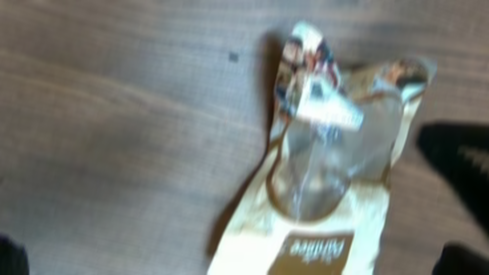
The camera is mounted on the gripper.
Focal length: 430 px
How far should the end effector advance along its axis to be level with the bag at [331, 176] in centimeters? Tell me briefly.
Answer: Roughly 21.3 centimeters.
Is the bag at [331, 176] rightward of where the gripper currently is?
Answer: Yes
